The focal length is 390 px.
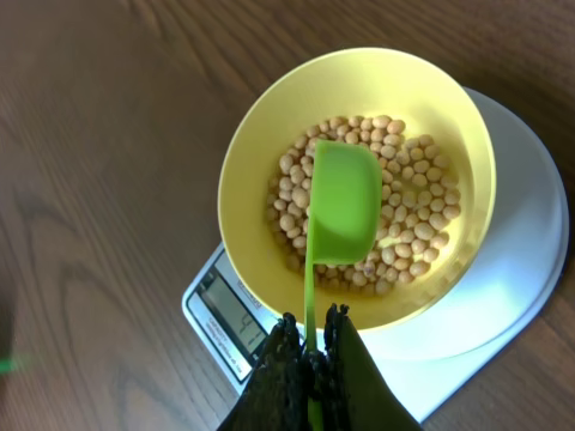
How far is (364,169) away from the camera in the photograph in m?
0.127

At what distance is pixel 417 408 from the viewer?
188mm

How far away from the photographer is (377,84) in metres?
0.178

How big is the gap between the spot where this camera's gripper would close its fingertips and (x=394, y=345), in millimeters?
107

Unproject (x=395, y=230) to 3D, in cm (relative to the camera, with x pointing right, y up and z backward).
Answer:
(5.1, -0.7, -18.0)

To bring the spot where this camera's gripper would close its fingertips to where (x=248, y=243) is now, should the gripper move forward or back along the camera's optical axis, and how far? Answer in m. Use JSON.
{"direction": "forward", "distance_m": 0.091}

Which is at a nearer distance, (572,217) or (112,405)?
(572,217)

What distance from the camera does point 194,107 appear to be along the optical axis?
1.017ft

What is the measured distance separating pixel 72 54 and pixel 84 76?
0.118 ft

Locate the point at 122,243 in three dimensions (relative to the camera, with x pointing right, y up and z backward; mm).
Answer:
(-135, -23, -324)

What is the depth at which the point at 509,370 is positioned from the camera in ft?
0.627

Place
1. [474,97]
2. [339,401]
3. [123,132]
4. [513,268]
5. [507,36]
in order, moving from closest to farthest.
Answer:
[339,401] → [513,268] → [474,97] → [507,36] → [123,132]

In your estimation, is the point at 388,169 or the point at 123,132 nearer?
the point at 388,169

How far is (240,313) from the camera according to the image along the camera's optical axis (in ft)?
0.799

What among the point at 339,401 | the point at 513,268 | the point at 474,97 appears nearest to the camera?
the point at 339,401

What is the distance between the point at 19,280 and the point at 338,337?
399 millimetres

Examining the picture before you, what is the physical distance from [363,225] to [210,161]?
0.196 meters

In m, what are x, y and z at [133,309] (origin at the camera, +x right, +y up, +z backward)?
(-0.120, -0.073, -0.308)

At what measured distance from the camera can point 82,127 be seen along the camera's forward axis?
37.0 centimetres

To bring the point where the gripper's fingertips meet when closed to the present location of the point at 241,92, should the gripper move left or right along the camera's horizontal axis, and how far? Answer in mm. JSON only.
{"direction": "left", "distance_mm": 37}

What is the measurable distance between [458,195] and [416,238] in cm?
2.7

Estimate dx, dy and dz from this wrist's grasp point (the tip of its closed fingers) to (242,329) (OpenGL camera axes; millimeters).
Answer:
(-31, -36, -147)

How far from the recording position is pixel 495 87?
0.699 ft

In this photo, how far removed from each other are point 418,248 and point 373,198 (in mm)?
63

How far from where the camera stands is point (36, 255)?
1.220 ft

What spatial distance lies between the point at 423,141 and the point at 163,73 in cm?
24.0

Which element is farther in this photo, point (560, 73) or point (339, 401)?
point (560, 73)
